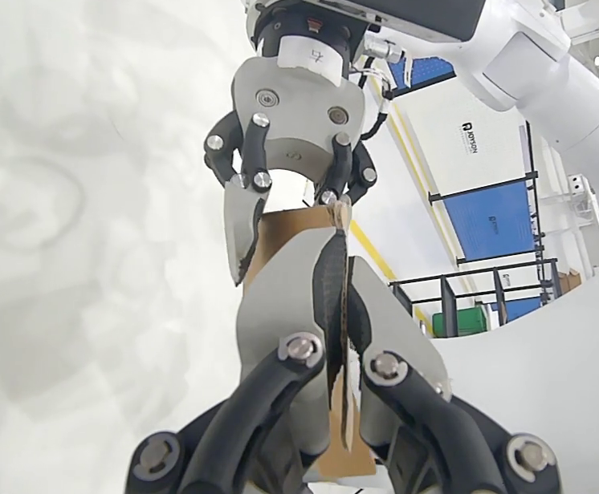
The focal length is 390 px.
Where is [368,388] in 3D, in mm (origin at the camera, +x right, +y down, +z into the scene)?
(16, 32, 84)

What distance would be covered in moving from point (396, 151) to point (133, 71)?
10.865 ft

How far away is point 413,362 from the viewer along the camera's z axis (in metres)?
0.089

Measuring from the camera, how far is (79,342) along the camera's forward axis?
30.2 cm

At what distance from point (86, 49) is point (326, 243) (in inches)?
13.51

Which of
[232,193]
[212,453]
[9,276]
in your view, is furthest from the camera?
[9,276]

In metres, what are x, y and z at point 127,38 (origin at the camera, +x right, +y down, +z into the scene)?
(-0.166, -0.202, 0.394)

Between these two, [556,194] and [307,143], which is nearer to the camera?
[307,143]

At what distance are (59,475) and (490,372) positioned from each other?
1.451 feet

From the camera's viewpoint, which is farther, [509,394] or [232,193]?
[509,394]

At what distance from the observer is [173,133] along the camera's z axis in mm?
430

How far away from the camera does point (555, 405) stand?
0.367 meters

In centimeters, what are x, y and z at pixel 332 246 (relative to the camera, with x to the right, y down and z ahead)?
(1.1, 0.0, 12.6)

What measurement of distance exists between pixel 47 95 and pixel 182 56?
186mm

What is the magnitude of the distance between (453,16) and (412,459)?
0.463 ft

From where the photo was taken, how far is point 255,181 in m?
0.184

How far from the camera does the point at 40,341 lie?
10.95 inches

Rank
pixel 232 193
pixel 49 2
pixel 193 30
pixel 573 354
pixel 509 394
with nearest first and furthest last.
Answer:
pixel 232 193 → pixel 49 2 → pixel 573 354 → pixel 509 394 → pixel 193 30

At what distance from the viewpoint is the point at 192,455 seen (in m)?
0.077

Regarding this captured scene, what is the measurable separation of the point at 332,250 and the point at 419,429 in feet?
0.210

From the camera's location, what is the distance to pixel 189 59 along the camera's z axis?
0.471m

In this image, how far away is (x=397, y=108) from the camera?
350.0 cm

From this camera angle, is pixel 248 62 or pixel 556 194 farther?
pixel 556 194
